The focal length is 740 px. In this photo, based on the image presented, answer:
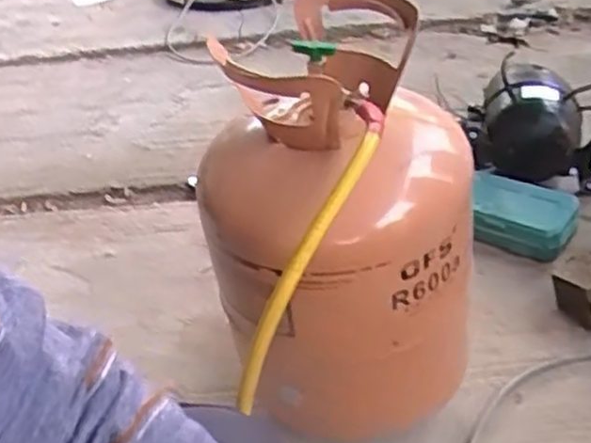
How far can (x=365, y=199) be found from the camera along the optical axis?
0.56 metres

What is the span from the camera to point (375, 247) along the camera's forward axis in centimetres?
56.6

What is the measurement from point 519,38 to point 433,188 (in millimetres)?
1032

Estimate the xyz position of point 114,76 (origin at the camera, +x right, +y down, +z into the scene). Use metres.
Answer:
(-0.399, -0.319, 1.629)

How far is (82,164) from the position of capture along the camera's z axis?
1284mm

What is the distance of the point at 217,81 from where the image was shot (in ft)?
4.86

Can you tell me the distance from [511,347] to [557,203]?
21.4cm

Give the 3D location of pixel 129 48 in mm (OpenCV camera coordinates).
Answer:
(-384, -401, 1709)

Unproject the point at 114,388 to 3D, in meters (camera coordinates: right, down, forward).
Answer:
(-0.074, 0.068, 0.303)

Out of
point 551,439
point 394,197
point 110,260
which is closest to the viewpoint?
point 394,197

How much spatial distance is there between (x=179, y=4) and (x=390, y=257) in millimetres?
1471

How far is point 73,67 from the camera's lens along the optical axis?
169.6cm

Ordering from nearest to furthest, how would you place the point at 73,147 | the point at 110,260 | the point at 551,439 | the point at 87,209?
the point at 551,439 < the point at 110,260 < the point at 87,209 < the point at 73,147

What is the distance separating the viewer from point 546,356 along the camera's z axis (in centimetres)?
81.2

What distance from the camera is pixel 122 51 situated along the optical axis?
1703 millimetres

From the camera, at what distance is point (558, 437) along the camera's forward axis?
73.4 centimetres

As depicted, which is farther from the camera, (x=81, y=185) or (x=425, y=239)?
(x=81, y=185)

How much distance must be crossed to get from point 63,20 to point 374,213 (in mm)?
1673

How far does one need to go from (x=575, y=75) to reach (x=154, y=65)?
86.8cm

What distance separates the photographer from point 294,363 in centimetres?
65.2

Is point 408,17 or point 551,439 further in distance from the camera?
point 551,439

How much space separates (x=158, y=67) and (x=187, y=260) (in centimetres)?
72.0
